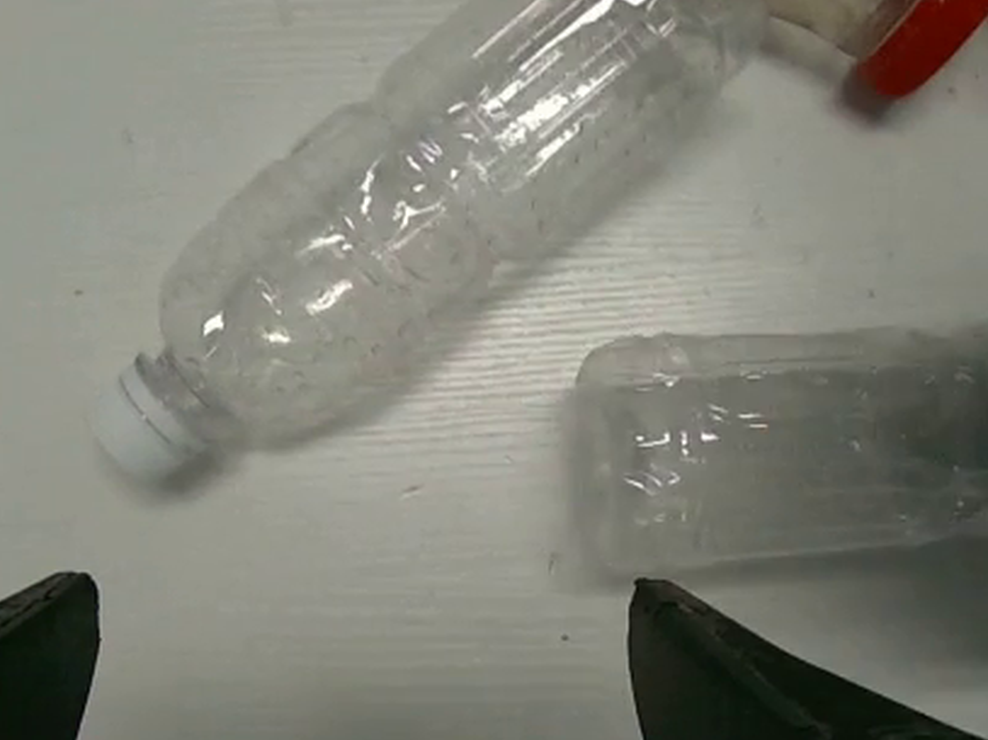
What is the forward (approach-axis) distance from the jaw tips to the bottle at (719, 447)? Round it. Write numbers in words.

Eleven centimetres

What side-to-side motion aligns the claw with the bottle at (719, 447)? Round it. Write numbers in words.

Right: ten centimetres

